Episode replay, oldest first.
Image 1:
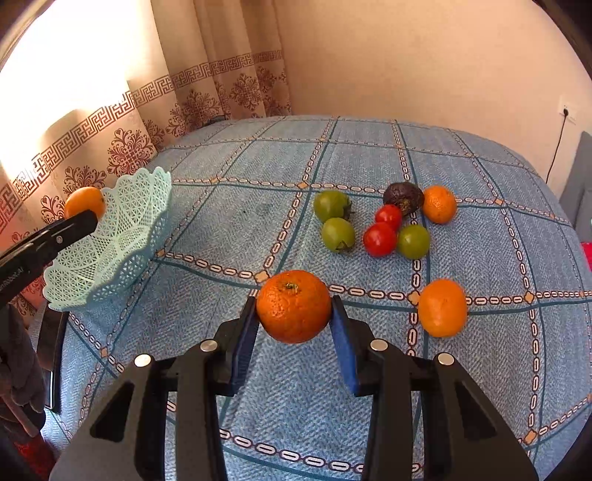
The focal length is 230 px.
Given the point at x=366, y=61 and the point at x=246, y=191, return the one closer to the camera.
the point at x=246, y=191
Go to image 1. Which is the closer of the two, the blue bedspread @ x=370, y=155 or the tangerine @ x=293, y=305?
the tangerine
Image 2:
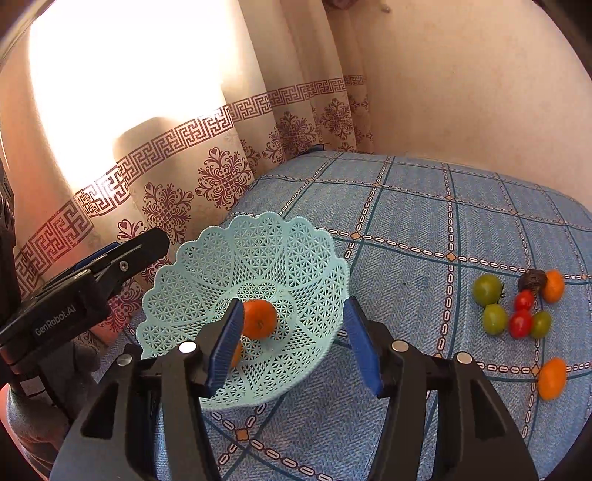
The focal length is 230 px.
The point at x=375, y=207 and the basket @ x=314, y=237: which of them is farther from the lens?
the point at x=375, y=207
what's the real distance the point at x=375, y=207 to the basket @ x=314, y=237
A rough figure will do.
135 mm
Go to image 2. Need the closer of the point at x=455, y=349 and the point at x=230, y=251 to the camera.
the point at x=455, y=349
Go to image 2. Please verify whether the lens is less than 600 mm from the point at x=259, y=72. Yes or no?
yes
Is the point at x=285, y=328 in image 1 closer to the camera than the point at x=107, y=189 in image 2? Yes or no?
yes
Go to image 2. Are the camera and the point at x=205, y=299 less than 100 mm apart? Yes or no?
no
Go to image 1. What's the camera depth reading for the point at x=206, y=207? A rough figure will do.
260 mm
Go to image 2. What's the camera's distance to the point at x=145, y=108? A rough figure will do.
292 mm
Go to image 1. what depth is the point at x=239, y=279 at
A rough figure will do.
190 mm
